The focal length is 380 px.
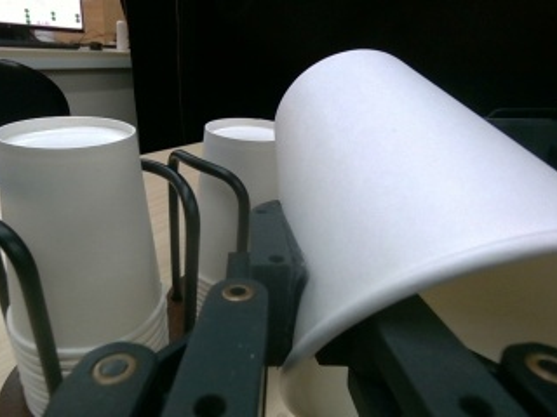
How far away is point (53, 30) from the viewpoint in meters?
1.53

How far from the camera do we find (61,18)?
5.010 ft

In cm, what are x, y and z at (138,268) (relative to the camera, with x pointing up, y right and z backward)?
(-2.8, -6.5, -16.9)

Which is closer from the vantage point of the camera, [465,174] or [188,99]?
[465,174]

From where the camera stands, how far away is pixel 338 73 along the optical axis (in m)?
0.13

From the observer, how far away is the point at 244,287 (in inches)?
2.79

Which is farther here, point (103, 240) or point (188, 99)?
point (188, 99)

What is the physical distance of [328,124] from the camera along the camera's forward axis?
0.10m

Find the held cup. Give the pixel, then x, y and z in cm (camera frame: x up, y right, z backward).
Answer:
(441,200), at (0.1, 2.9, -7.0)

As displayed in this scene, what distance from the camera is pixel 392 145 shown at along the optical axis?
0.09 m

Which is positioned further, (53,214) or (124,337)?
(124,337)

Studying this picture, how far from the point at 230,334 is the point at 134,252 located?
12.0 cm

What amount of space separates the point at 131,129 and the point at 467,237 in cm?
14.2

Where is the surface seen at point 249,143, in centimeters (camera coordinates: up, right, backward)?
(3.4, -1.5, -19.6)

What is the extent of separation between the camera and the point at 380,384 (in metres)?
0.07

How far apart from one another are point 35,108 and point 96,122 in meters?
0.83

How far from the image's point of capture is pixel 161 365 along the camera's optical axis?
0.06 m

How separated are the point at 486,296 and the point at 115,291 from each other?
144 millimetres
